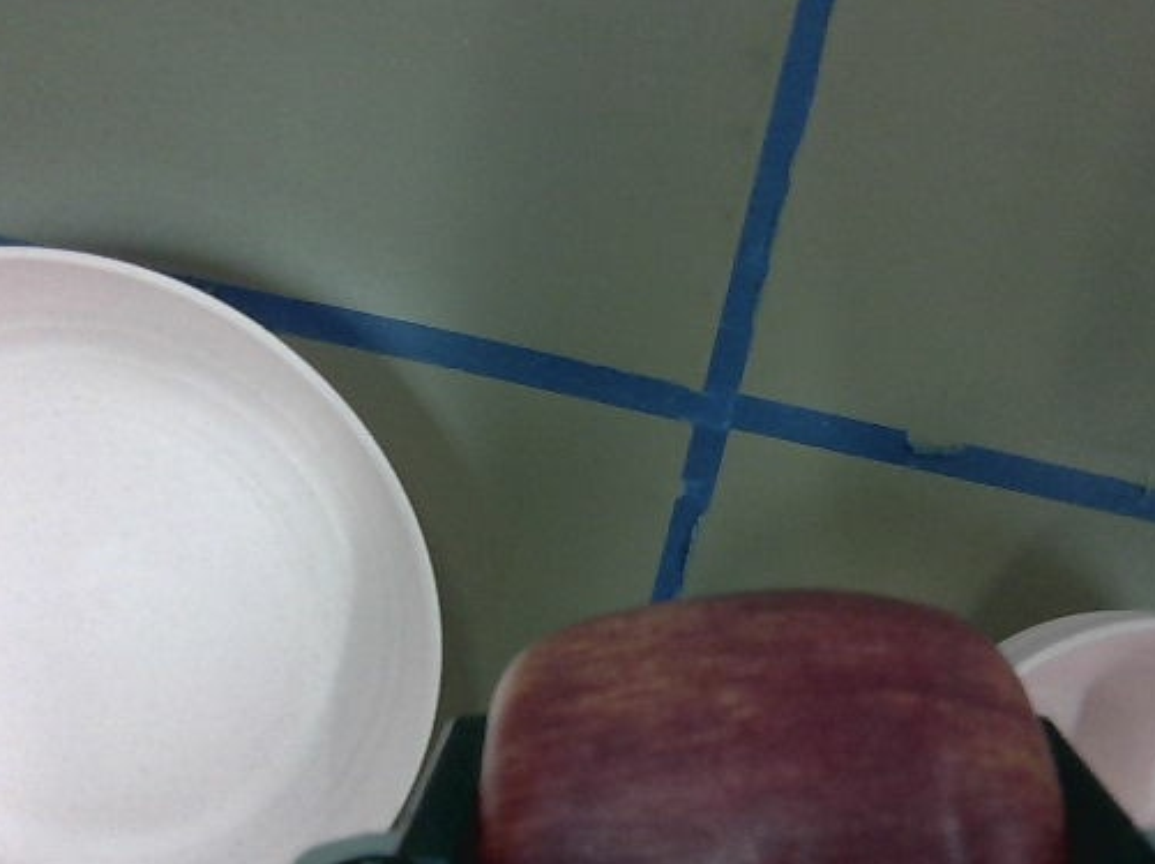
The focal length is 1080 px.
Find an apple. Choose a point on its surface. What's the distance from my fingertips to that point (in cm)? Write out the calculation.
Where the fingertips would meet: pixel (748, 771), depth ≈ 15.9 cm
Apple: pixel (773, 807), depth ≈ 11.7 cm
Forward = object depth - fingertip depth = 11.7 - 15.9 = -4.2 cm
Right of the fingertips ≈ 0.0 cm
Down from the fingertips ≈ -0.6 cm
Straight-line distance = √(forward² + right² + down²) = √((-4.2)² + 0.0² + (-0.6)²) = 4.2 cm
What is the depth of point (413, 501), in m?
0.297
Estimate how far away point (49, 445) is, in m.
0.285
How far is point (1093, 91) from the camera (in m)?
0.288
